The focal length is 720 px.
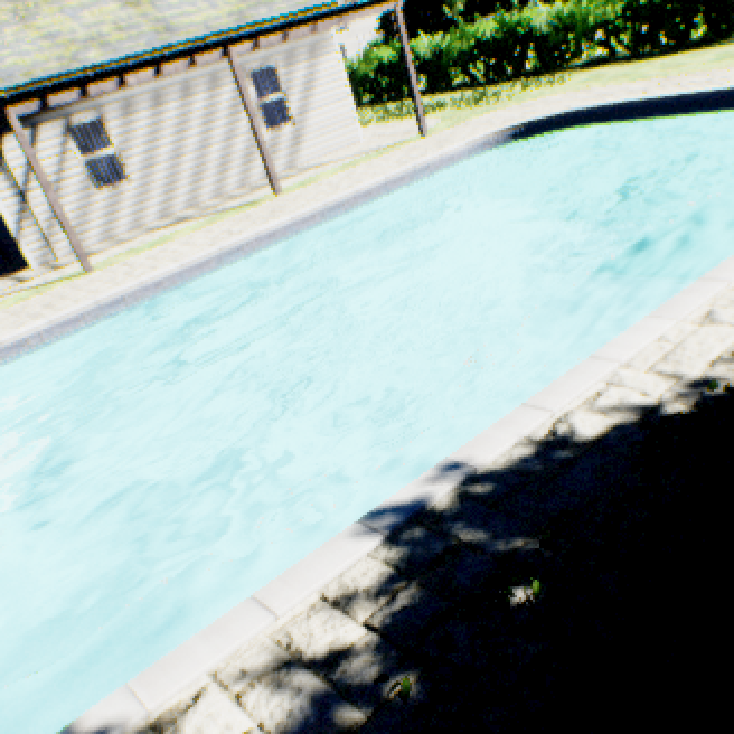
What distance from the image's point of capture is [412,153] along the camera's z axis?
18.5 meters

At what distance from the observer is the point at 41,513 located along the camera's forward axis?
37.7 ft

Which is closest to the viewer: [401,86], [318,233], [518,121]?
[318,233]

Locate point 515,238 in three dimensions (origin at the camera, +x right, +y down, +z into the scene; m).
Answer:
(3.86, -3.15, 18.89)

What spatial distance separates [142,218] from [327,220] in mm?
6203

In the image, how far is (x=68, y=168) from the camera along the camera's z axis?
18500 millimetres

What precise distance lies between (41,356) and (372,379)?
5.59 m

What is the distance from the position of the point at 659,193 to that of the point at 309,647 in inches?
625

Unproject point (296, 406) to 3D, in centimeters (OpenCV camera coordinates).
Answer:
(-123, 77, 1312)

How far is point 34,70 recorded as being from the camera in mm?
17918

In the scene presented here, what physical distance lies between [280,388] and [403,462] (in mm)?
4621

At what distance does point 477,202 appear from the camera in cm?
1818

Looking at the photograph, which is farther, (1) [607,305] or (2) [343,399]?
(1) [607,305]

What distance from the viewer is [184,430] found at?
43.6 feet

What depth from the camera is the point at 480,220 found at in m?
18.3

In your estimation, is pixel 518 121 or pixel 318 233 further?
pixel 518 121

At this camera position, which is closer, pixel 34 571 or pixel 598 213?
pixel 34 571

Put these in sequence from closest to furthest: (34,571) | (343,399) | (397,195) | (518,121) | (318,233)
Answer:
(34,571) → (343,399) → (318,233) → (397,195) → (518,121)

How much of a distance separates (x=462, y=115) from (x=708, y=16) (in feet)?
24.6

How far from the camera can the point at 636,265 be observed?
1611 cm

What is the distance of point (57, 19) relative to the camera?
19118mm

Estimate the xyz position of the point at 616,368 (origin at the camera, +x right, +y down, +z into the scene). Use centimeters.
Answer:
(198, 2, 560)

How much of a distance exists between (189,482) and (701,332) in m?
8.02
